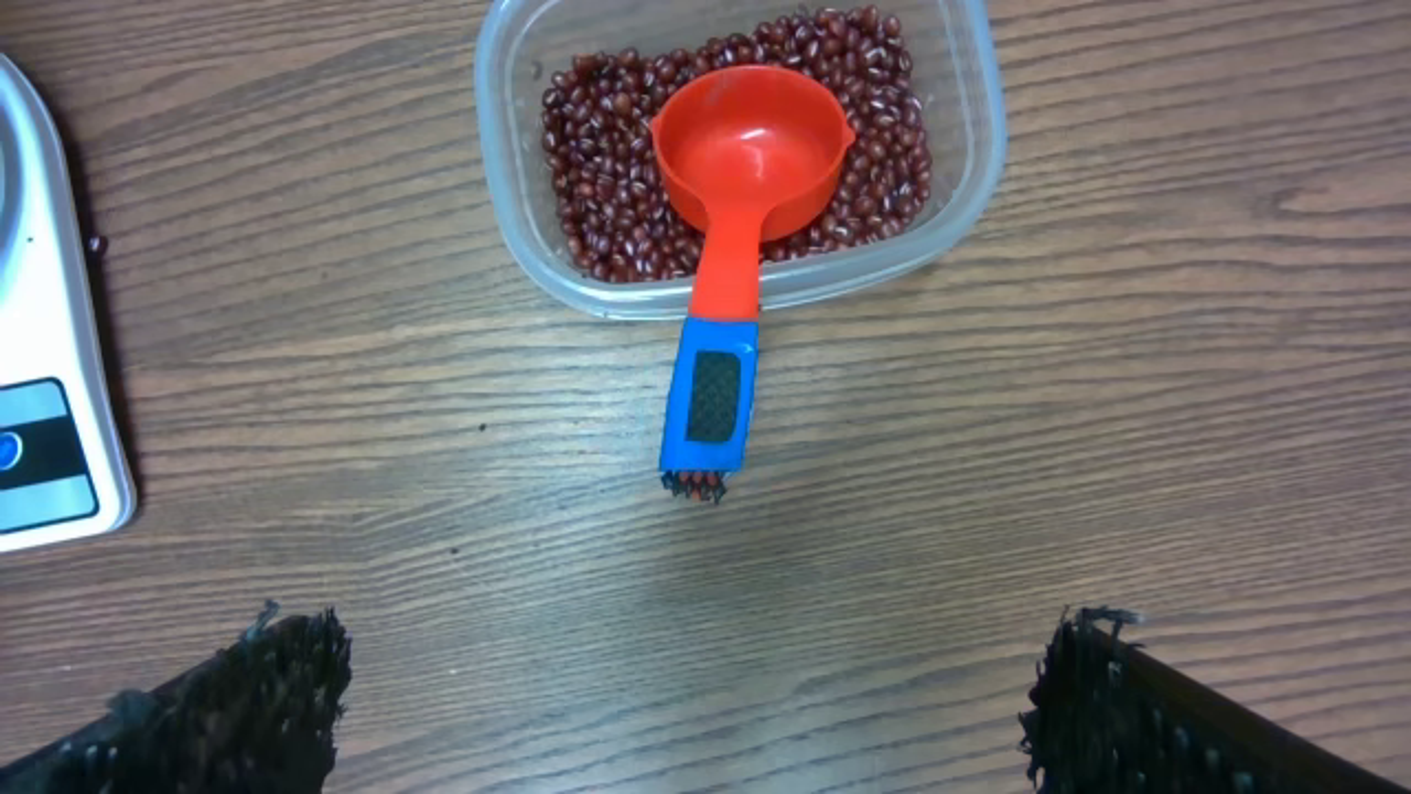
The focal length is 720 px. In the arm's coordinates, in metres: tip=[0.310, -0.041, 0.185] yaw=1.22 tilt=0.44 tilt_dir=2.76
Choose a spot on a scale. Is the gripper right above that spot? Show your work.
Scale: pixel (67, 475)
Where the gripper would land: (695, 483)
Error right in the image ≈ -0.245 m
Error up in the image ≈ 0.002 m
Image right, in the arm's axes = (cos(yaw), sin(yaw)) = (cos(1.22), sin(1.22)) = (0.344, 0.939)
Image up, in the arm's axes = (-sin(yaw), cos(yaw)) = (-0.939, 0.344)
Move = error right · image right + error up · image up = -0.245 · (0.344, 0.939) + 0.002 · (-0.939, 0.344) = (-0.086, -0.229) m
New position = tip + move = (0.310, -0.041) + (-0.086, -0.229) = (0.224, -0.270) m
Distance to move = √((-0.086)² + (-0.229)²) = 0.245 m
Lined up (within 0.02 m)? 0.245 ≥ 0.02, so no
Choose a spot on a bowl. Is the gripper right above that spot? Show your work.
Bowl: pixel (949, 36)
Where the gripper would land: (695, 483)
Error right in the image ≈ 0.080 m
Error up in the image ≈ 0.152 m
Image right, in the arm's axes = (cos(yaw), sin(yaw)) = (cos(1.22), sin(1.22)) = (0.344, 0.939)
Image up, in the arm's axes = (-sin(yaw), cos(yaw)) = (-0.939, 0.344)
Move = error right · image right + error up · image up = 0.080 · (0.344, 0.939) + 0.152 · (-0.939, 0.344) = (-0.115, 0.127) m
New position = tip + move = (0.310, -0.041) + (-0.115, 0.127) = (0.195, 0.086) m
Distance to move = √((-0.115)² + 0.127²) = 0.171 m
Lined up (within 0.02 m)? 0.171 ≥ 0.02, so no
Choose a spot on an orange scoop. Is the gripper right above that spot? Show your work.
Orange scoop: pixel (752, 133)
Where the gripper would land: (695, 483)
Error right in the image ≈ 0.020 m
Error up in the image ≈ 0.133 m
Image right, in the arm's axes = (cos(yaw), sin(yaw)) = (cos(1.22), sin(1.22)) = (0.344, 0.939)
Image up, in the arm's axes = (-sin(yaw), cos(yaw)) = (-0.939, 0.344)
Move = error right · image right + error up · image up = 0.020 · (0.344, 0.939) + 0.133 · (-0.939, 0.344) = (-0.118, 0.065) m
New position = tip + move = (0.310, -0.041) + (-0.118, 0.065) = (0.192, 0.024) m
Distance to move = √((-0.118)² + 0.065²) = 0.135 m
Lined up (within 0.02 m)? 0.135 ≥ 0.02, so no
